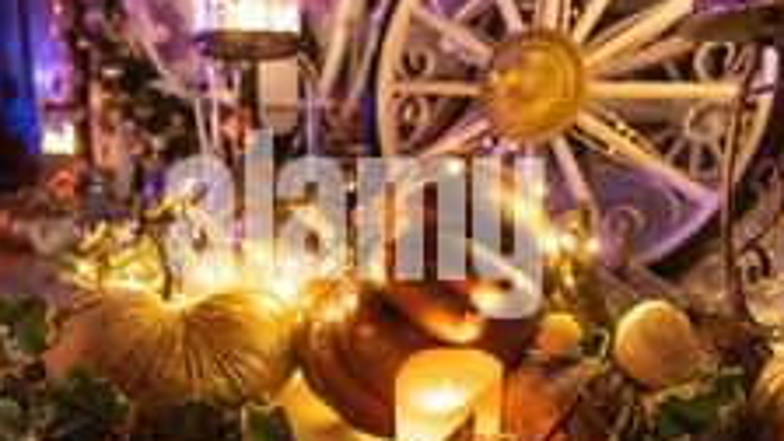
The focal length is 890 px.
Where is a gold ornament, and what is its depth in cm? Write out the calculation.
Pixel: (537, 85)
Edge pixels: (519, 141), (551, 29)
Size in the image = √((551 − 519)² + (141 − 29)²) = 116 px
Actual size ≈ 20.1 cm
Distance = focal length × actual size ÷ size in the image = 890 × 20.1 ÷ 116 = 154.2 cm
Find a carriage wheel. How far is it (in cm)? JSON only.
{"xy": [572, 47], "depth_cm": 151.1}
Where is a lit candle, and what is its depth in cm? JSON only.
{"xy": [446, 400], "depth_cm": 80.9}
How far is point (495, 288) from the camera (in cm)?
89.5
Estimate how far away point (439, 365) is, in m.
0.814
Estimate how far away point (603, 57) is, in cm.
155.1
